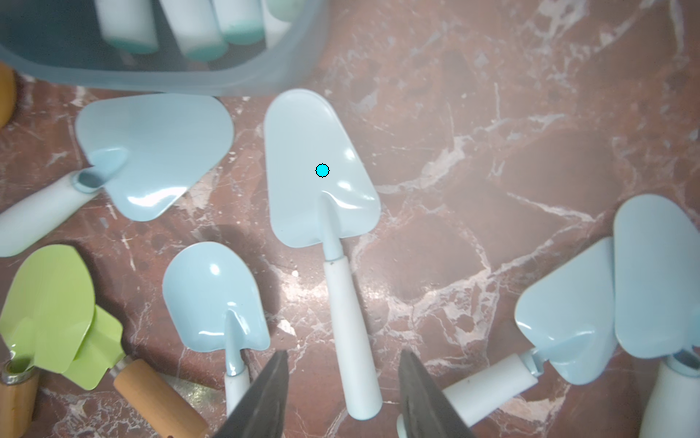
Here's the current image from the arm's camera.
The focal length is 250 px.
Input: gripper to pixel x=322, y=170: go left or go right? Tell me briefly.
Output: Relative to the gripper, pixel x=322, y=170 is on the left.
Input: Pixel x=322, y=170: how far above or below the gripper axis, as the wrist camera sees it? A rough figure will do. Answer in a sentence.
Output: In the eye-in-hand camera, the up/down gap between the gripper's aim and pixel x=322, y=170 is 4 cm up.
